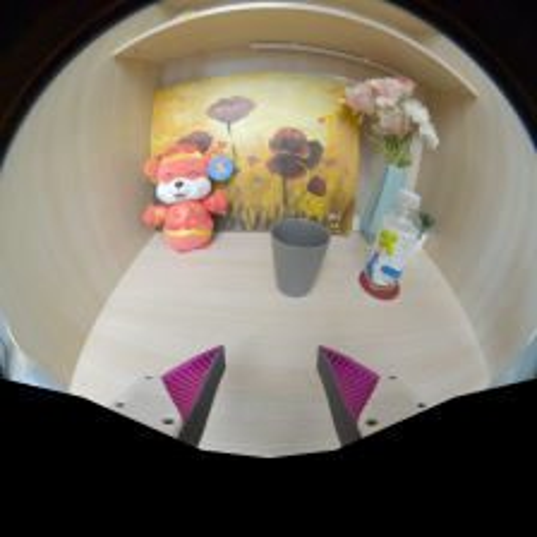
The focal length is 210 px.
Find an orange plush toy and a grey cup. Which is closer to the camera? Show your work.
Orange plush toy: at (180, 171), depth ≈ 34.0 cm
Grey cup: at (305, 252), depth ≈ 26.7 cm
Depths: 26.7 < 34.0
Answer: grey cup
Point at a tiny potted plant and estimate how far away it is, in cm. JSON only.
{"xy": [425, 221], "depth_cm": 42.3}
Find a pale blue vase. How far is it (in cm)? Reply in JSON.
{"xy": [382, 197], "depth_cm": 38.9}
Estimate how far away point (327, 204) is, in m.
0.456
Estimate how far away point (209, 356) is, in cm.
13.5
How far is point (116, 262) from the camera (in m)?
0.346
